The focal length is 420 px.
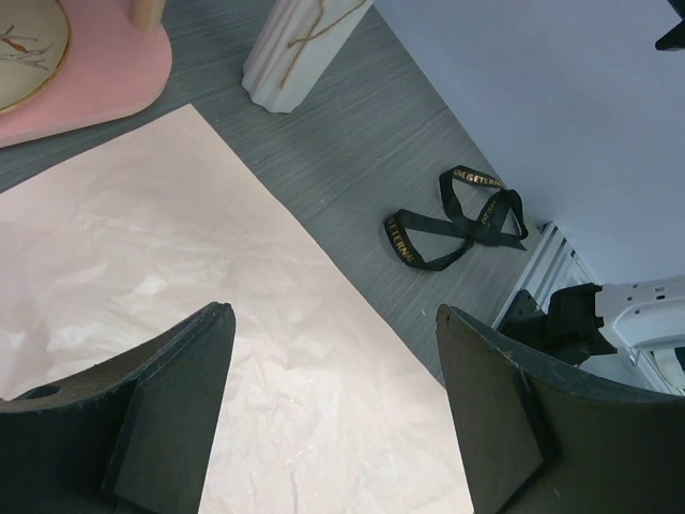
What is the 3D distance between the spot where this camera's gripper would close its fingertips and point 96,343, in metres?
0.280

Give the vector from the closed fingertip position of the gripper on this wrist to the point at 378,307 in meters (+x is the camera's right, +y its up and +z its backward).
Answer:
(0.045, -0.041, -0.361)

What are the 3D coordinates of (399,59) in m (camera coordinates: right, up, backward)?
(0.097, 0.344, -0.719)

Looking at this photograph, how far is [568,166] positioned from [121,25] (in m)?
0.691

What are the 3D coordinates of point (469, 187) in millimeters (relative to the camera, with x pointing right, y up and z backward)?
(209, 119, -698)

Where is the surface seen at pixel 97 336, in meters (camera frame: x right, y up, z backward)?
(-0.202, -0.064, -0.342)

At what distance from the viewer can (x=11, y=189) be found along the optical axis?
0.344 metres

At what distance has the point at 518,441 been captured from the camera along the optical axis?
0.081 m

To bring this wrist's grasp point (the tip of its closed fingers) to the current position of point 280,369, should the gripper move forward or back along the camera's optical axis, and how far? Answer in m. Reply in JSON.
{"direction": "forward", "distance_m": 0.269}

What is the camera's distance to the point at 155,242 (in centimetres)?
39.3

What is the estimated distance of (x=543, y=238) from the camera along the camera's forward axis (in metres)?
0.775

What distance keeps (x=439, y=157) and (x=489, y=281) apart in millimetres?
213

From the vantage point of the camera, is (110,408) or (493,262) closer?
(110,408)

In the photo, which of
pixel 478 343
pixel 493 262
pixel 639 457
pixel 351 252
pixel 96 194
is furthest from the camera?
pixel 493 262

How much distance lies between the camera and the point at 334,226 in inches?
20.35

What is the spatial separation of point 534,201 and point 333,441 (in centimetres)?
60.8

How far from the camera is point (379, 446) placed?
44.7 cm

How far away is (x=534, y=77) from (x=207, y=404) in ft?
2.427

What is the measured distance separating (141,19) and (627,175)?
0.726 m

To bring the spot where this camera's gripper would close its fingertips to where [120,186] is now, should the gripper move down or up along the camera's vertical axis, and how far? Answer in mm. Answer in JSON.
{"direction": "up", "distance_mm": 86}

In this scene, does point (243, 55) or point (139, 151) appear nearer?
point (139, 151)

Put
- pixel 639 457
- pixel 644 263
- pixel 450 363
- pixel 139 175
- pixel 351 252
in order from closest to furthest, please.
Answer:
pixel 639 457 < pixel 450 363 < pixel 139 175 < pixel 351 252 < pixel 644 263

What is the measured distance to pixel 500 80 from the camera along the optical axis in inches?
27.90

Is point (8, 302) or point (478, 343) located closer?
point (478, 343)

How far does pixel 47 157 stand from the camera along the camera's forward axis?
36.7 cm

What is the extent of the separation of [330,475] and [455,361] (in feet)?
1.117

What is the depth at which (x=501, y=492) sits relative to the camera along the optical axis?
0.090 meters
